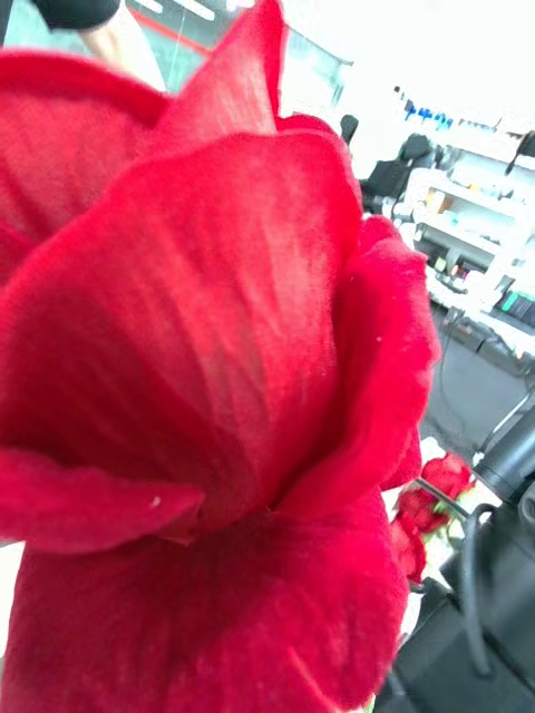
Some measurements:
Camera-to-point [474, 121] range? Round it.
4.8 m
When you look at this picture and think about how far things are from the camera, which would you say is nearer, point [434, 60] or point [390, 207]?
point [390, 207]
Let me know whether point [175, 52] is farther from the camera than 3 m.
yes
